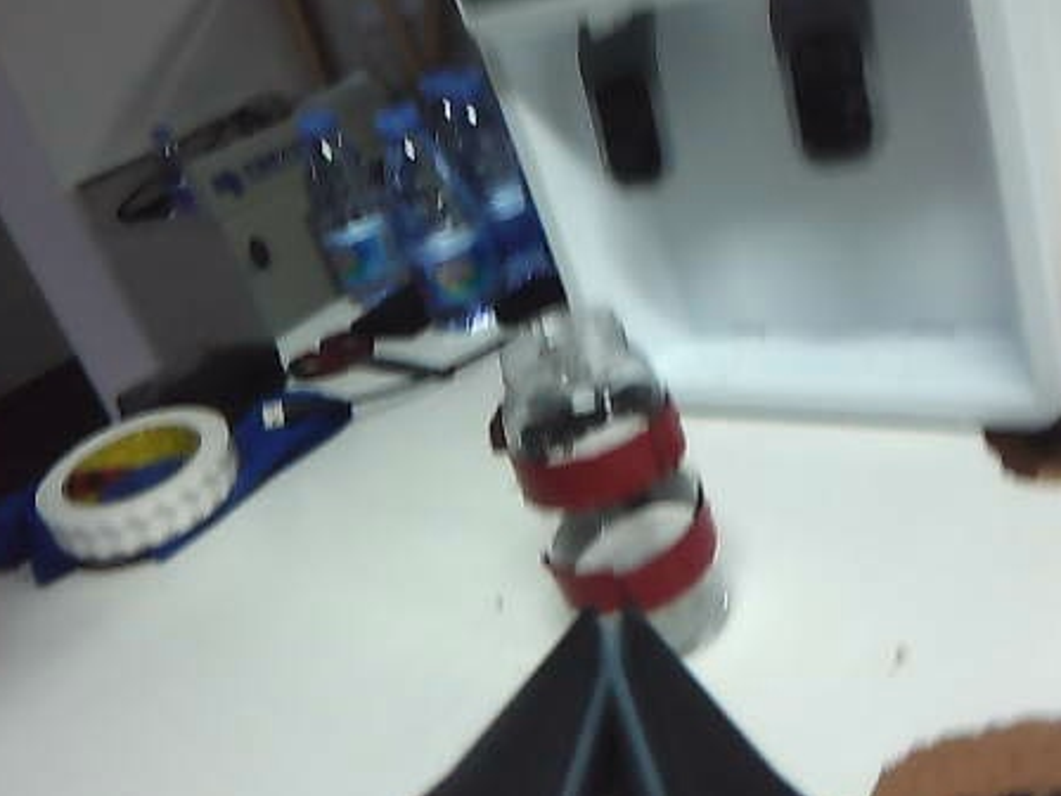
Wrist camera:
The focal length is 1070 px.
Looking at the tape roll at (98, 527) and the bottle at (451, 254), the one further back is the bottle.
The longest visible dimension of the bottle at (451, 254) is 6 inches.
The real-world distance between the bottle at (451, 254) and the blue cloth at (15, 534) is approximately 14 inches.
